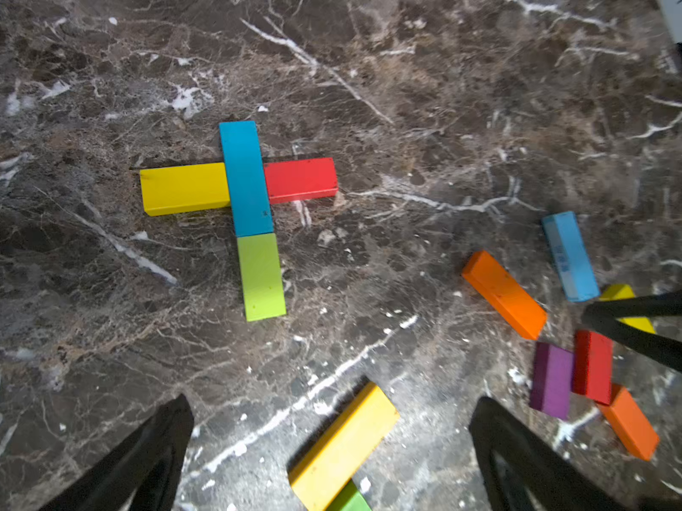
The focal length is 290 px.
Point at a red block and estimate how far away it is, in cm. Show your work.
Position in the image: (299, 179)
Endpoints: (266, 184), (335, 175)
Apparent size = √((335 − 266)² + (184 − 175)²) = 70 px
True size ≈ 5.9 cm
Depth = focal length × true size ÷ apparent size = 290 × 5.9 ÷ 70 = 24.4 cm
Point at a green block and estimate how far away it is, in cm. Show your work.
Position in the image: (262, 290)
Endpoints: (255, 235), (266, 317)
Apparent size = √((266 − 255)² + (317 − 235)²) = 83 px
True size ≈ 6.0 cm
Depth = focal length × true size ÷ apparent size = 290 × 6.0 ÷ 83 = 21.0 cm
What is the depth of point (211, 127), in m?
0.24
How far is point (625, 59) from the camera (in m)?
0.40
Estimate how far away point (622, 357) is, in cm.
31.0
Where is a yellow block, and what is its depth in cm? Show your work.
Position in the image: (348, 442)
Endpoints: (325, 432), (361, 464)
Apparent size = √((361 − 325)² + (464 − 432)²) = 48 px
True size ≈ 3.4 cm
Depth = focal length × true size ÷ apparent size = 290 × 3.4 ÷ 48 = 20.5 cm
